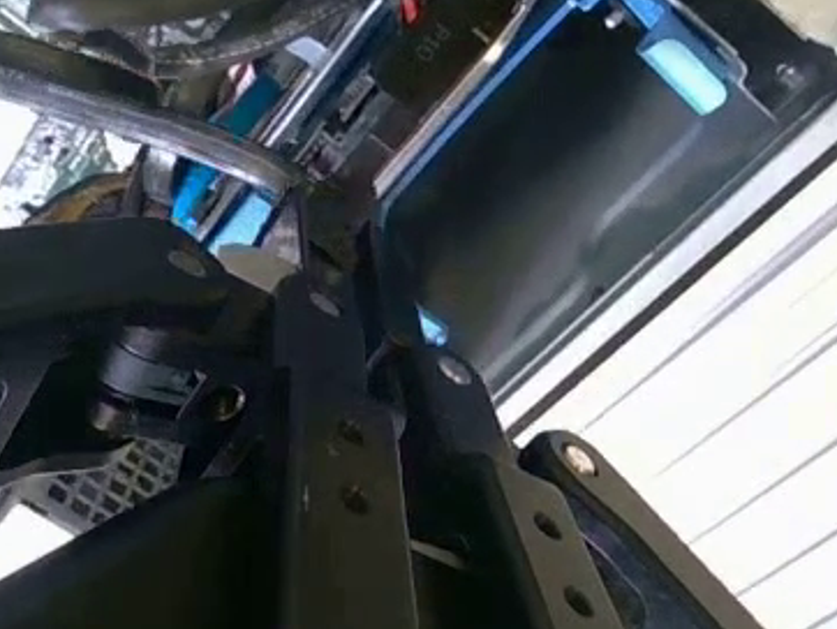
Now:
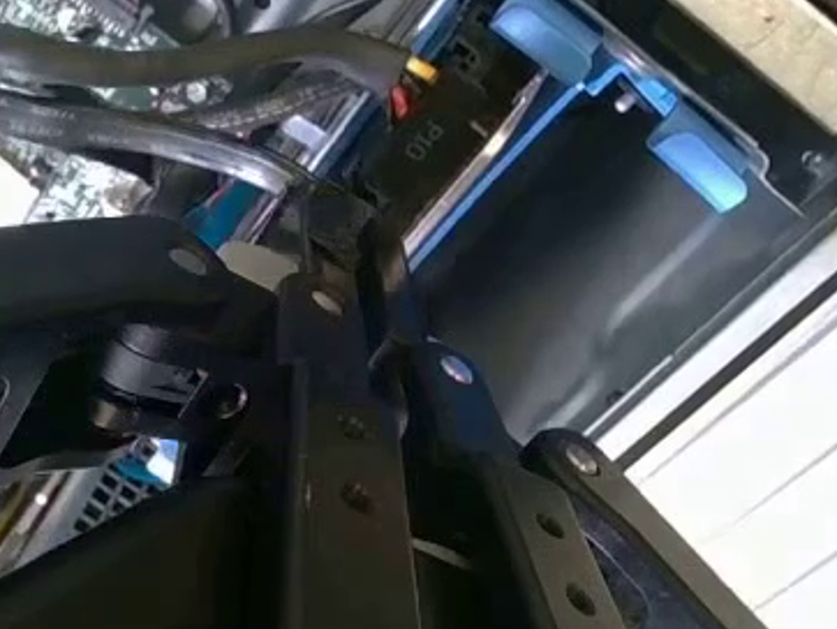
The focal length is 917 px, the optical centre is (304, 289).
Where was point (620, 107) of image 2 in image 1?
[610, 24]
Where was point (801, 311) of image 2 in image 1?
[772, 206]
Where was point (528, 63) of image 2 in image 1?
out of view
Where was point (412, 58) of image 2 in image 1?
out of view
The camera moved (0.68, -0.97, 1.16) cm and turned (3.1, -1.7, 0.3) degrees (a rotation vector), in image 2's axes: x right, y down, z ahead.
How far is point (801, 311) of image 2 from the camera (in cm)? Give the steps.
In image 1: (772, 206)
Lens distortion: small
Corrected for the turn = (772, 206) rotated by (-3.1, 1.7, -0.3) degrees = (805, 252)
Disparity in y = 252 - 311 = -59 px
Pixels from centre = 252 - 289 = -37 px
Depth = (focal length * move down - pixels from centre * move ahead) / disparity = (917 * (-0.97) - (-37) * 1.16) / (-59) = (-889.49 - (-42.92)) / (-59) = -846.57 / (-59) = 14.3 cm
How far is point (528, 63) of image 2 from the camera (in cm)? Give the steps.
In image 1: out of view, so can't triangulate
Depth by eye ~ 15.0 cm
